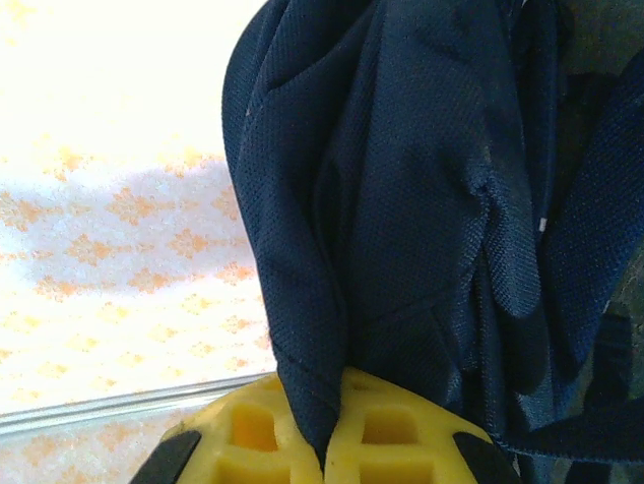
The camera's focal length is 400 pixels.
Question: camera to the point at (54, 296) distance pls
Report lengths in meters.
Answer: About 0.563 m

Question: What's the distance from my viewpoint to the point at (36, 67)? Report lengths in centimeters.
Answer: About 35.2 cm

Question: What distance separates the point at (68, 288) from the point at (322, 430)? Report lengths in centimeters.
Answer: About 61.0 cm

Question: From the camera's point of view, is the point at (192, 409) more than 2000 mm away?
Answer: Nope

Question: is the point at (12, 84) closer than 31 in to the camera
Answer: Yep

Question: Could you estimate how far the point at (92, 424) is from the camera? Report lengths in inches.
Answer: About 30.7 in

